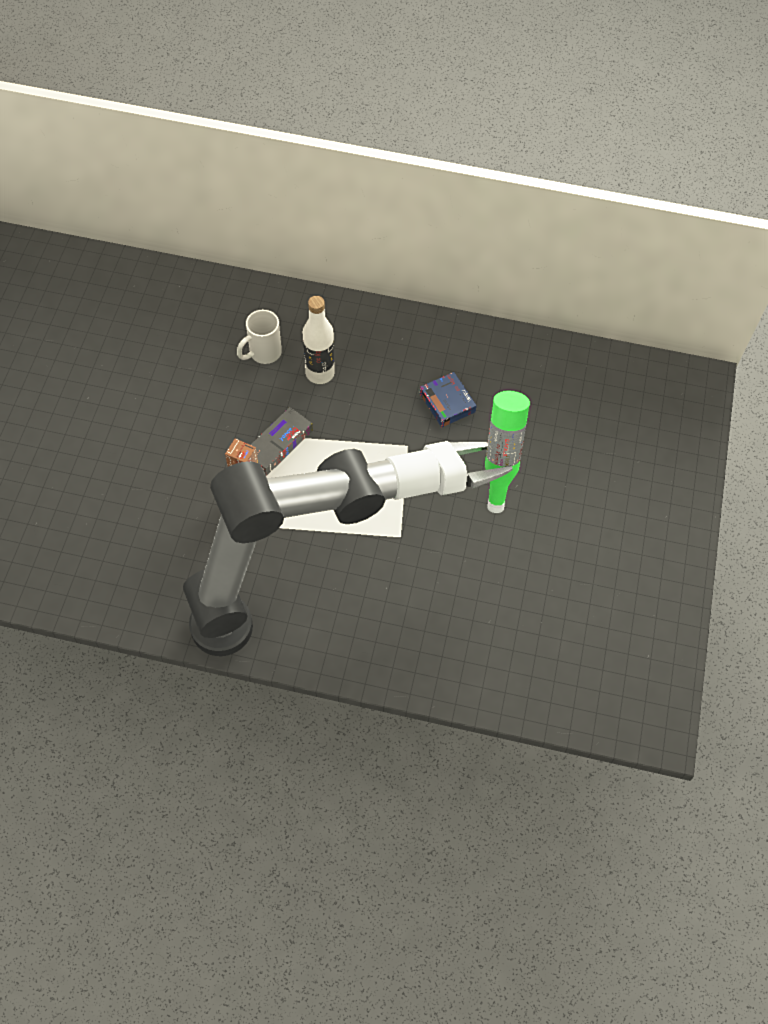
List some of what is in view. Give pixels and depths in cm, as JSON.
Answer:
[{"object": "mug", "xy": [262, 337], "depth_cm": 234.5}]

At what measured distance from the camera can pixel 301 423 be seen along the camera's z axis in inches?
91.51

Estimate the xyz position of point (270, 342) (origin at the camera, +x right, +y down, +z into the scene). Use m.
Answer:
(-0.230, -0.343, 2.366)

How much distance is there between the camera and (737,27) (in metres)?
3.846

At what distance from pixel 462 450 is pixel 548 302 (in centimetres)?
57.8

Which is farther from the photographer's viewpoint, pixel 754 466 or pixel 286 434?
pixel 754 466

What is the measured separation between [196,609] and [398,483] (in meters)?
0.415

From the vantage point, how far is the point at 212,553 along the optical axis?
6.206ft

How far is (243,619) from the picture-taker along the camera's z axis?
80.24 inches

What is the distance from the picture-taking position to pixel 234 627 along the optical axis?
6.729 feet

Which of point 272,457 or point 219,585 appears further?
point 272,457

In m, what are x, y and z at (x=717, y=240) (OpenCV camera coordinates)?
(0.625, -0.508, 2.188)

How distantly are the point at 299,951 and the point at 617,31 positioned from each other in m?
2.998

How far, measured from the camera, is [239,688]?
9.038 feet

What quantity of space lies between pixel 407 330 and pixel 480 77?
63.64 inches

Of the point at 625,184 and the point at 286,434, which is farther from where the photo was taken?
the point at 625,184

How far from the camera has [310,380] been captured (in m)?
2.405

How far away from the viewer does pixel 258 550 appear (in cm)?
222.4
